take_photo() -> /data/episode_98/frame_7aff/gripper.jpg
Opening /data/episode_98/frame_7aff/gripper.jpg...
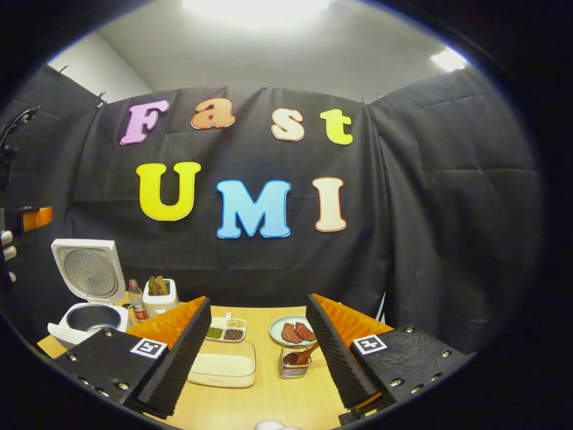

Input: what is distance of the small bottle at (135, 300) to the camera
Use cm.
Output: It's 43.7 centimeters away.
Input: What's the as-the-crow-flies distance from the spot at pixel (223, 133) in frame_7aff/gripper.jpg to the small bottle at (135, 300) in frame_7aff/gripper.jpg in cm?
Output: Close to 91.6 centimeters.
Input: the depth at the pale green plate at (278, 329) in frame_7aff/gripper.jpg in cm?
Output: About 58.3 centimeters from the camera.
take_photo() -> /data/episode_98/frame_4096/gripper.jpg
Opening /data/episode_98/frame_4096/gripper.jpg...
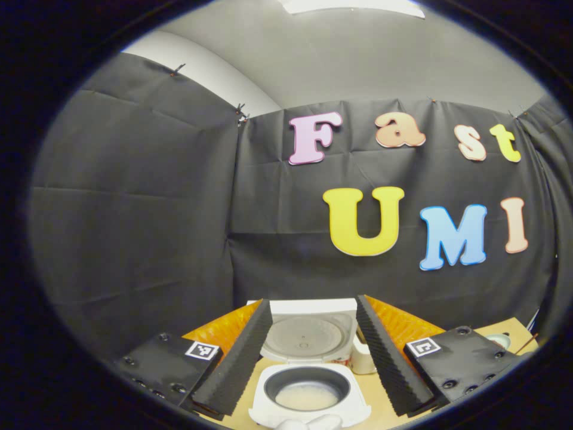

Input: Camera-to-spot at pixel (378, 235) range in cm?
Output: Roughly 74.9 centimeters from the viewpoint.
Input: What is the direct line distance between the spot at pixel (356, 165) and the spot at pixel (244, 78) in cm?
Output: Close to 249.2 centimeters.
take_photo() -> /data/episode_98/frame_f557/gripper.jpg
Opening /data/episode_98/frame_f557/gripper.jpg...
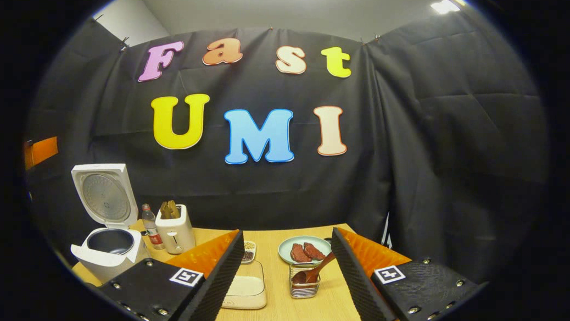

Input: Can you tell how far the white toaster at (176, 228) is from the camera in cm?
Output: The depth is 46.4 centimeters.
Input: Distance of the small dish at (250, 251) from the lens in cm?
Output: Looks like 56.2 centimeters.
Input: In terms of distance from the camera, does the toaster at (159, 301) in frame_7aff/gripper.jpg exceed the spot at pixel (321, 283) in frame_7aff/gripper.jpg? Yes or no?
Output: No
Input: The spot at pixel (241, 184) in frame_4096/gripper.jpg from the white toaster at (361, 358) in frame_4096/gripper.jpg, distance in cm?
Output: The distance is about 110.7 centimeters.
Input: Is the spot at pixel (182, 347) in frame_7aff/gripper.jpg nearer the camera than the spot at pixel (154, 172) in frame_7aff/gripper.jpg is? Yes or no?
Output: Yes
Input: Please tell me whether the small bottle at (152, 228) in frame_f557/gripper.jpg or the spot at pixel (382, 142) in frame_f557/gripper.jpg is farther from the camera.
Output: I think the spot at pixel (382, 142) in frame_f557/gripper.jpg.
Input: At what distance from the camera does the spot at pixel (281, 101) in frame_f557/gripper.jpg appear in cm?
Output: Maybe 86.1 centimeters.
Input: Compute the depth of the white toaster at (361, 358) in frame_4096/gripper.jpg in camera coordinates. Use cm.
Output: Approximately 39.5 centimeters.
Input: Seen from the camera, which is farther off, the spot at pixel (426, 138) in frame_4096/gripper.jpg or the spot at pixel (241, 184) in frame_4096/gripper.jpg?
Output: The spot at pixel (241, 184) in frame_4096/gripper.jpg, I'd say.
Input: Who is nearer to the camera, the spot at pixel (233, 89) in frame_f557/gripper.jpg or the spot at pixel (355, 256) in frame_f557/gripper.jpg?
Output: Pretty sure it's the spot at pixel (355, 256) in frame_f557/gripper.jpg.
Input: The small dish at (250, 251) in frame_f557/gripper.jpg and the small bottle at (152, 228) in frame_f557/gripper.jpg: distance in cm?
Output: Looks like 38.1 centimeters.
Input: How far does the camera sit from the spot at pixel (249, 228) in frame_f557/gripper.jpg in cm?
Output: Close to 83.2 centimeters.
